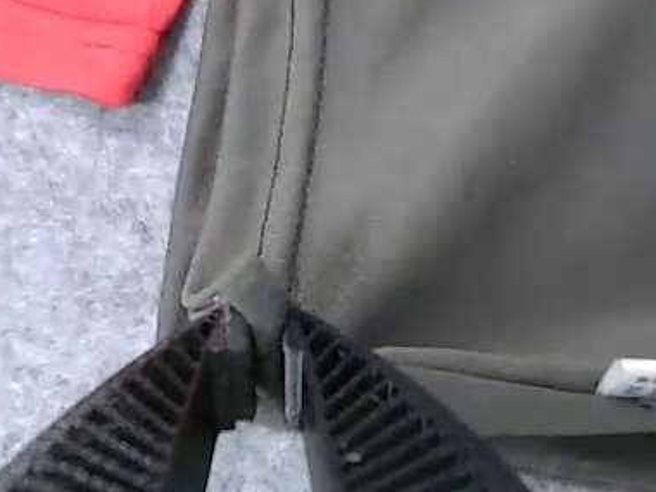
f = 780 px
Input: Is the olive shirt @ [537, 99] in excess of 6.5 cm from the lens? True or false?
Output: true
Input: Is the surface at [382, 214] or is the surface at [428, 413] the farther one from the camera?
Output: It would be the surface at [382, 214].
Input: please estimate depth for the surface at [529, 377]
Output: It's roughly 15.4 cm from the lens.
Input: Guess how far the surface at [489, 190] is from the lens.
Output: I'd say 15.5 cm.
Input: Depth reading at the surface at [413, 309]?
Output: Roughly 15.7 cm.
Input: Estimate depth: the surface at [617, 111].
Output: 15.7 cm, roughly.
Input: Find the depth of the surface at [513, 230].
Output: 15.7 cm.
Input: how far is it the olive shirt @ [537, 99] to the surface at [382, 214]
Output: roughly 3.8 cm
